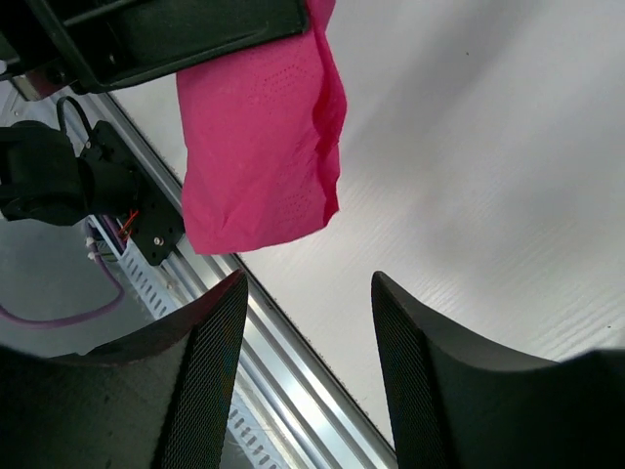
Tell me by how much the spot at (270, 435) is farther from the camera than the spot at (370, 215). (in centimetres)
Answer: 5.3 cm more distance.
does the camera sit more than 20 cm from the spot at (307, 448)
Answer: Yes.
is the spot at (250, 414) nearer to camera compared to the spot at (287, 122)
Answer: No.
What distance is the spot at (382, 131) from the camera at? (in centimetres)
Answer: Maybe 31.8 cm.
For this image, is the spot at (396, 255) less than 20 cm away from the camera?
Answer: No.
